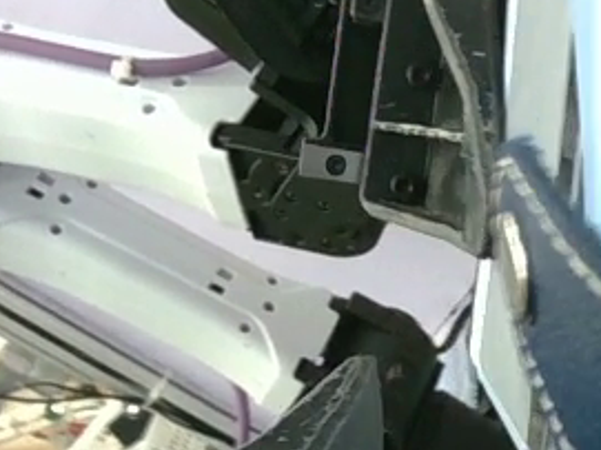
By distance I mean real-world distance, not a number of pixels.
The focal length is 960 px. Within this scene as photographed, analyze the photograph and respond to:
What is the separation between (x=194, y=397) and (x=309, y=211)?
560 mm

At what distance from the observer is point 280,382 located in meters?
0.535

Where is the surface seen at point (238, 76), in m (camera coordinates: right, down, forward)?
(-0.023, -0.062, 0.421)

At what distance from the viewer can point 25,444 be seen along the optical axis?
1.465 m

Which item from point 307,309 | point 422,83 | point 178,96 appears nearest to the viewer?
point 422,83

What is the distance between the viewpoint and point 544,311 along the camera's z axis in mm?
74

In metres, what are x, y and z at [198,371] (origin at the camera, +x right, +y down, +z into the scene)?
(-0.088, 0.136, 0.923)

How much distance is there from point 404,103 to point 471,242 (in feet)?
0.227

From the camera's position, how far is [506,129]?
0.667 ft

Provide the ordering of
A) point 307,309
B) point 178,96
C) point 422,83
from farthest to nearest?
point 307,309 > point 178,96 > point 422,83

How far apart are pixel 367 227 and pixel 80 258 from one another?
0.655 feet

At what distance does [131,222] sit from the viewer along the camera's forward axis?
0.546 metres

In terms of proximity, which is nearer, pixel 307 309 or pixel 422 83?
pixel 422 83

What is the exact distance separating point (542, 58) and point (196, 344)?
0.393 metres

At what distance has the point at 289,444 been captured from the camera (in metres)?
0.106

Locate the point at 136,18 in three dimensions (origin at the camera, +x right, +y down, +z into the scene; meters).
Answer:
(-0.123, -0.163, 0.817)

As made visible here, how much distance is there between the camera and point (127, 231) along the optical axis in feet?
1.773

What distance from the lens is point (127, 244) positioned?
21.13 inches

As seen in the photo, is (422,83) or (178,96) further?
(178,96)

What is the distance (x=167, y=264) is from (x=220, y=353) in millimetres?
57

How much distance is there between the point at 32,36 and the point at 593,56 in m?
0.428

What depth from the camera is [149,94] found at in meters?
0.430
